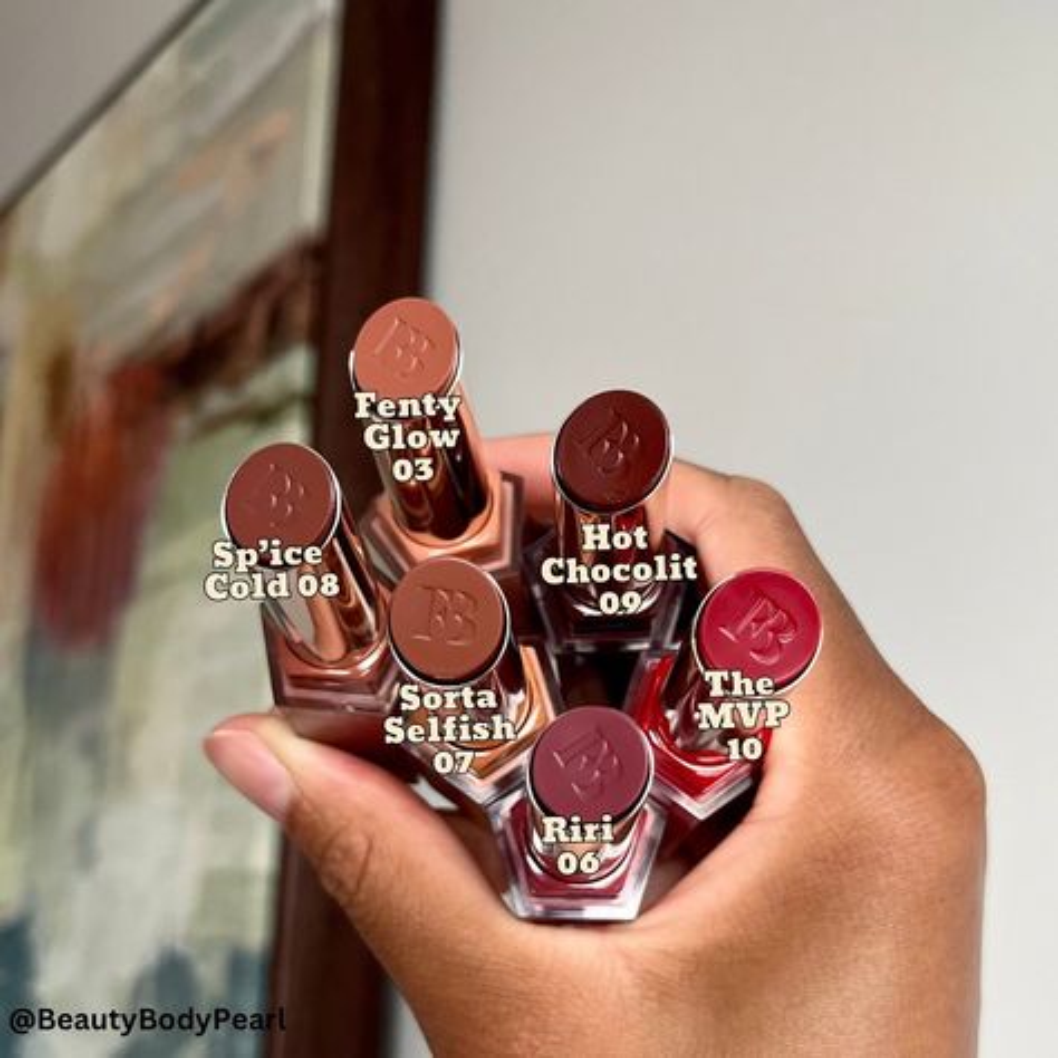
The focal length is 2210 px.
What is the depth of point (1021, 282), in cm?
36.7
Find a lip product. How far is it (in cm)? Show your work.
Position in the image: (324, 619)
Edges: (271, 445), (360, 753)
Apparent size = √((360 − 271)² + (753 − 445)²) = 321 px
Real size ≈ 4.2 cm
Depth = focal length × real size / apparent size = 2210 × 4.2 / 321 = 28.9 cm
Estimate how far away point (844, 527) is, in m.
0.383
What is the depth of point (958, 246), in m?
0.378
